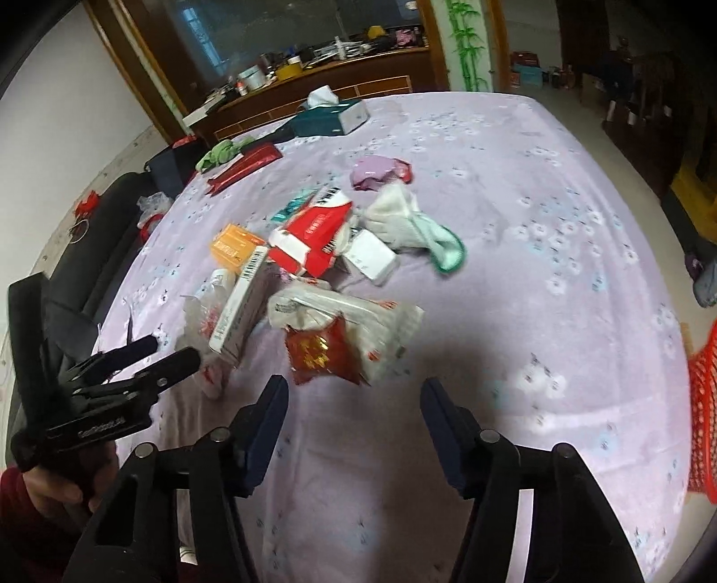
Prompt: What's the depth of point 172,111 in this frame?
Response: About 102.1 centimeters from the camera.

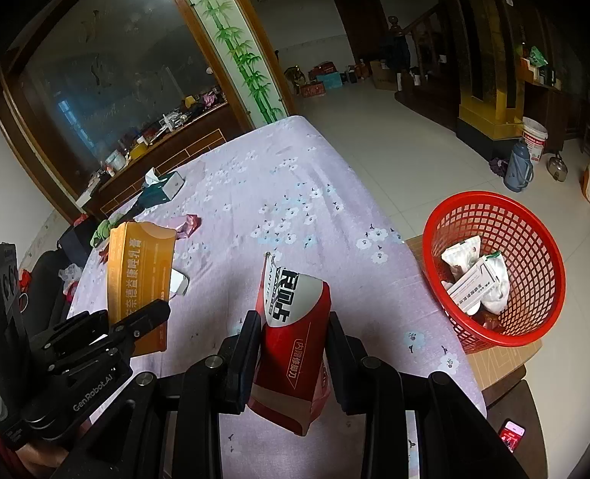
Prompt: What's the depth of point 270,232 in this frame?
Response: About 36.5 centimeters from the camera.

